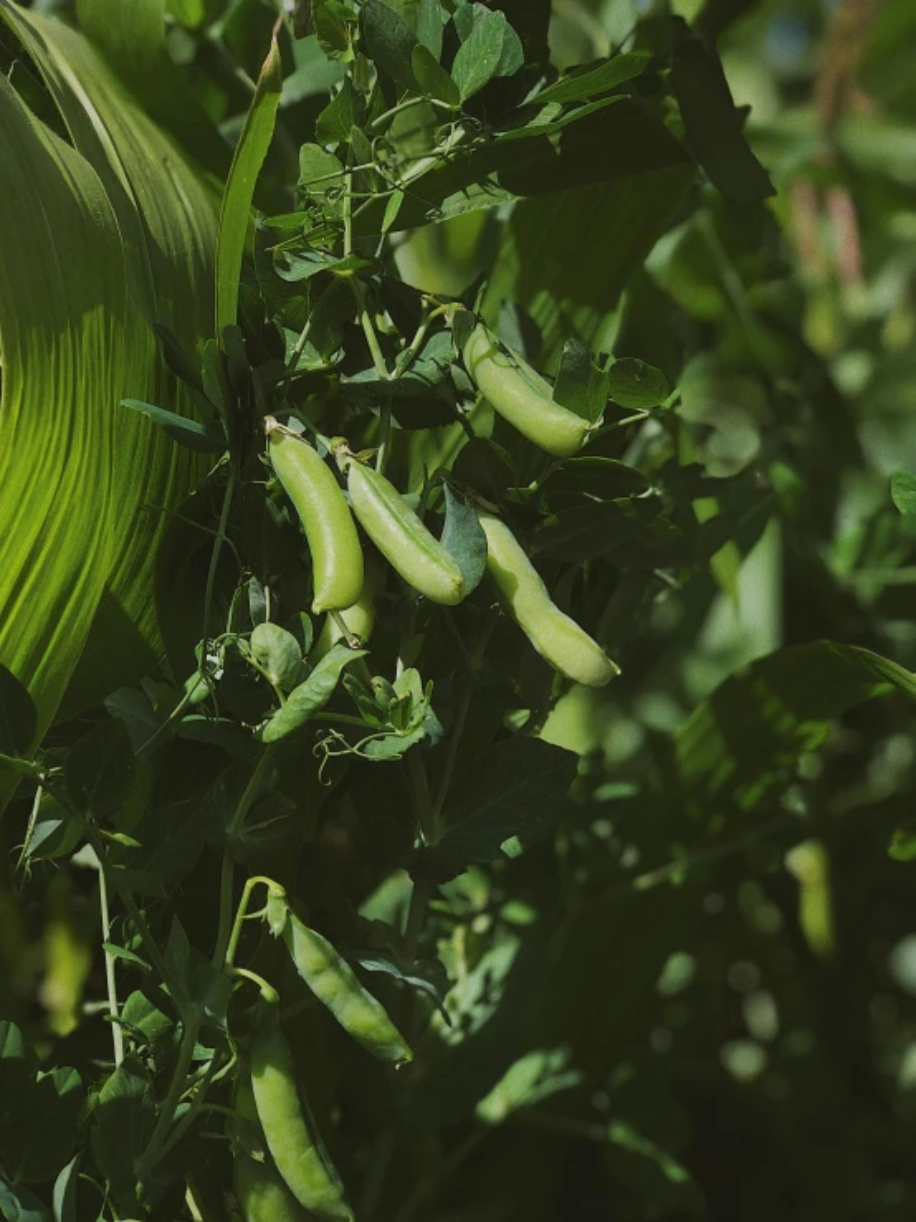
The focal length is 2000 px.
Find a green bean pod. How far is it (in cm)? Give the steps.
Pixel: (319, 518)
Endpoints: (271, 417), (351, 604)
Span in the image = sqrt((351 - 271)**2 + (604 - 417)**2) = 203 px
True span ~ 6.6 cm
Depth = focal length * true span / span in the image = 2000 * 6.6 / 203 = 65.0 cm
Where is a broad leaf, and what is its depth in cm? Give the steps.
Pixel: (243, 190)
Endpoints: (217, 333), (273, 42)
Span in the image = sqrt((273 - 217)**2 + (333 - 42)**2) = 296 px
True span ~ 10.3 cm
Depth = focal length * true span / span in the image = 2000 * 10.3 / 296 = 69.6 cm
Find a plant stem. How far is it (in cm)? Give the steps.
Pixel: (229, 860)
Endpoints: (214, 966), (271, 743)
Span in the image = sqrt((271 - 214)**2 + (966 - 743)**2) = 230 px
True span ~ 7.9 cm
Depth = focal length * true span / span in the image = 2000 * 7.9 / 230 = 68.7 cm
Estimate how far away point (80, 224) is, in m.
0.725
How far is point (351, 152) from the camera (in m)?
0.721
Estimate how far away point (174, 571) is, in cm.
73.4
